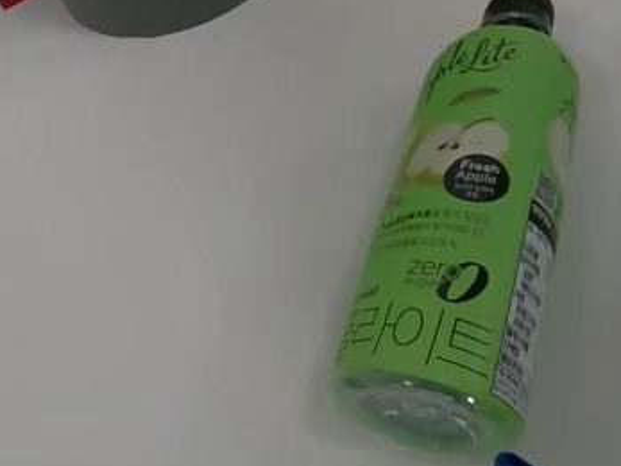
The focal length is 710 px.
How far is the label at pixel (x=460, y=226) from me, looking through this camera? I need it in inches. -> 8.9
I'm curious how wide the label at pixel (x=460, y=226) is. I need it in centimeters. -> 5.8
